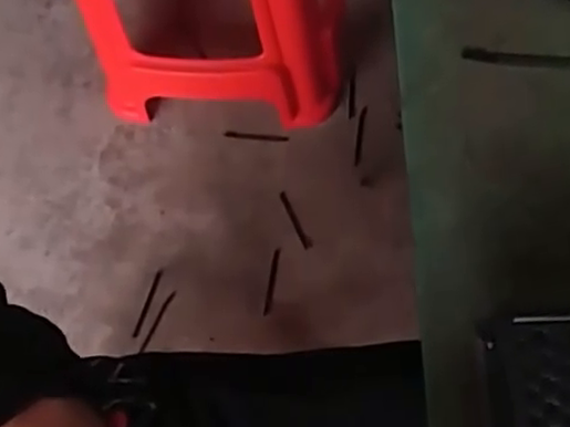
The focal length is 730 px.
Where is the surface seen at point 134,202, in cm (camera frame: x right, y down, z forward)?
(-23.7, -1.7, 116.6)

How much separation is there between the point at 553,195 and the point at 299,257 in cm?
65.3

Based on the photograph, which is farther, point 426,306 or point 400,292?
point 400,292

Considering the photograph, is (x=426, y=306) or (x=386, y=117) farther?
(x=386, y=117)

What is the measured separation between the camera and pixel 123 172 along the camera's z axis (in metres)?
1.186

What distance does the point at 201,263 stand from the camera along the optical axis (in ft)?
3.659

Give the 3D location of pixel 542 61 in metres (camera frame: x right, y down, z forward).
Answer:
(0.184, -0.109, 0.517)

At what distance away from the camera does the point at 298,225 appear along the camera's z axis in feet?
3.682

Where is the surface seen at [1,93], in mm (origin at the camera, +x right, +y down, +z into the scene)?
(-491, -208, 1290)

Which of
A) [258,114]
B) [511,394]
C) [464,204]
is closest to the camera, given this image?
[511,394]

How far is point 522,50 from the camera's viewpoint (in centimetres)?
52.2

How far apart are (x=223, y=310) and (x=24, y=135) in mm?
475

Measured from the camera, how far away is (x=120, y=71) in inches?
44.25

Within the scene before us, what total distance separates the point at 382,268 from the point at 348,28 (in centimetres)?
45.1

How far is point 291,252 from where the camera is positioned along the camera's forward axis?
1109mm

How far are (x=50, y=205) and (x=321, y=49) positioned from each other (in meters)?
0.494

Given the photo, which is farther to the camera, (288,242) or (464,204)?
(288,242)

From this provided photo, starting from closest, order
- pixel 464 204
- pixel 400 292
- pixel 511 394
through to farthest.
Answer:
pixel 511 394 < pixel 464 204 < pixel 400 292

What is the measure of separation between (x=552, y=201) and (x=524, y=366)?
110 mm

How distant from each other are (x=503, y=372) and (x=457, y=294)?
53 mm

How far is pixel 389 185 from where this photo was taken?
110.7cm

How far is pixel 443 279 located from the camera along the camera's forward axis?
1.474 feet

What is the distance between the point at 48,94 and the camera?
1.280 metres
